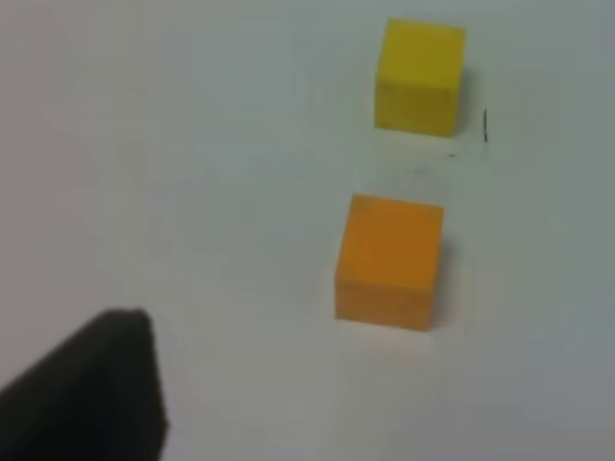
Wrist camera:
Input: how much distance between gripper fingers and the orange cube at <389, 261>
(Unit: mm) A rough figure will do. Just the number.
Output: 246
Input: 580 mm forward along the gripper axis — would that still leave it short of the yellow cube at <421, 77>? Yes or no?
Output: No
